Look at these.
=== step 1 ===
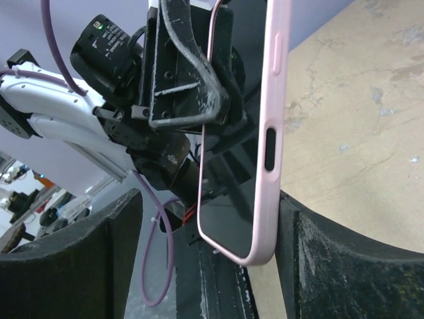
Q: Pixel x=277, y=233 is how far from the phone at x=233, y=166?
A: 3.9 cm
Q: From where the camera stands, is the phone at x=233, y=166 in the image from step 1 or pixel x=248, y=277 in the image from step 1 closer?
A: The phone at x=233, y=166 in the image from step 1
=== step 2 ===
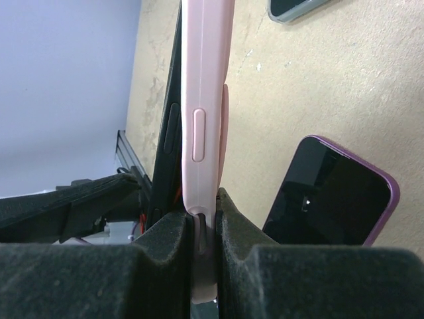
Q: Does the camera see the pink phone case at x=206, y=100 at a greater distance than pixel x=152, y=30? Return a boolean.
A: False
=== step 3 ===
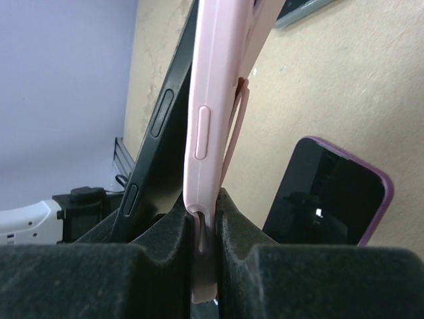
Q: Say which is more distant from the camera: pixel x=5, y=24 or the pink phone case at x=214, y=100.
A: Pixel x=5, y=24
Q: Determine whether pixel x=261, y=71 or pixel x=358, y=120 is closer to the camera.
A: Pixel x=358, y=120
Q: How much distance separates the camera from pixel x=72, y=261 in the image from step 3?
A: 3.3 cm
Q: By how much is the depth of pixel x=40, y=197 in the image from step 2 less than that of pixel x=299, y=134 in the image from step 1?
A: 31.6 cm
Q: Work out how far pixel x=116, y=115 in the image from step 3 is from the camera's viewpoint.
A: 72.1 cm
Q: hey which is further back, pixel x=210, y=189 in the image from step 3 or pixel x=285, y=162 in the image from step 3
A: Pixel x=285, y=162 in the image from step 3
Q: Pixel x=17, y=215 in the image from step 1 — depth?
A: 150.9 cm
